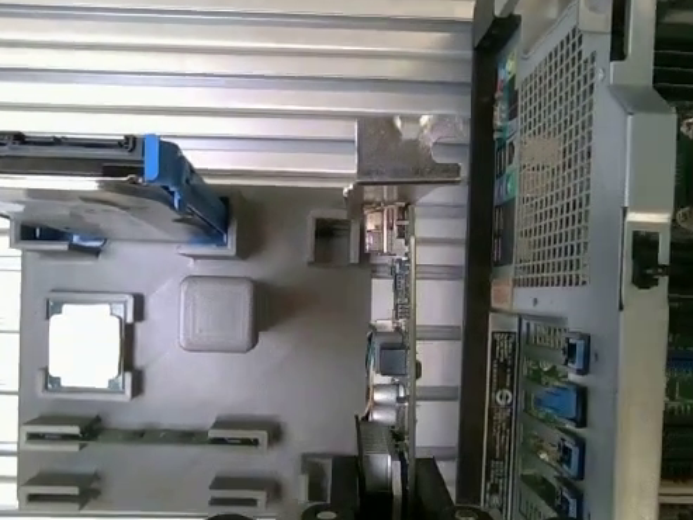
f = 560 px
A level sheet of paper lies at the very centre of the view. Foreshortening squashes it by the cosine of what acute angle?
5 degrees
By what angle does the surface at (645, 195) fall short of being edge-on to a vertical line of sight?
87 degrees
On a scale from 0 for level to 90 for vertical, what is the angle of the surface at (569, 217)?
88 degrees
